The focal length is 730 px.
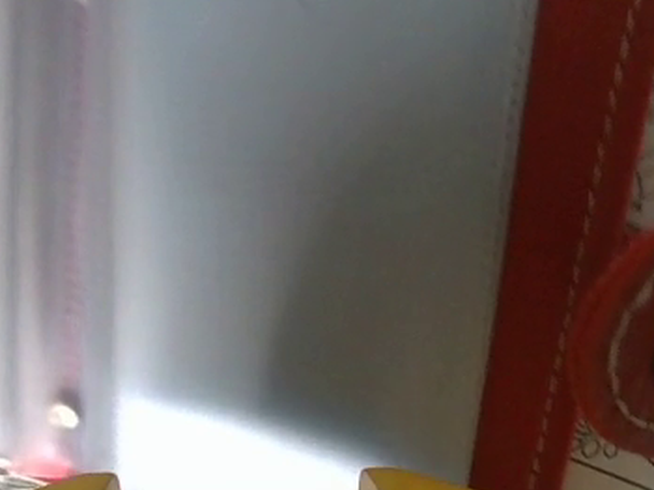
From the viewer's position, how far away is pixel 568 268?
0.316ft

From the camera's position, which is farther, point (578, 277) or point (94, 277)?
point (94, 277)

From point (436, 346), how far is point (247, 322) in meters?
0.028

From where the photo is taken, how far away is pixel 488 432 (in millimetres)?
104

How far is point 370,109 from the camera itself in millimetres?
97

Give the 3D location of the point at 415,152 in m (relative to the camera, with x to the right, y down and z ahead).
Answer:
(0.011, -0.012, 0.097)

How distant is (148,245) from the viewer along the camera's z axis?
112 millimetres

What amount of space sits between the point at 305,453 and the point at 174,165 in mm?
48

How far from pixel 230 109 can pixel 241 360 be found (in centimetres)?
3.8

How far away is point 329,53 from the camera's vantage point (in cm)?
9.7

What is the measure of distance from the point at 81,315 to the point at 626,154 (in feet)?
0.280

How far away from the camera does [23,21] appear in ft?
0.367

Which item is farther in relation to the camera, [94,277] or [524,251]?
[94,277]

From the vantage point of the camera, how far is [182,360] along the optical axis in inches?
4.51

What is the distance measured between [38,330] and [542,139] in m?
0.088

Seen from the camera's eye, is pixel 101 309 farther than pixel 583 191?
Yes

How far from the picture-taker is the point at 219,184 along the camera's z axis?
106 millimetres

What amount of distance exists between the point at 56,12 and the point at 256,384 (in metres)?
0.066

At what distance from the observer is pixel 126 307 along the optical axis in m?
0.116

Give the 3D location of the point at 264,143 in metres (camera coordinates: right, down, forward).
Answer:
(-0.009, -0.014, 0.103)

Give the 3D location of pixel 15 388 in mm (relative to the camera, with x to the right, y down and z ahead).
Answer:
(-57, 26, 127)
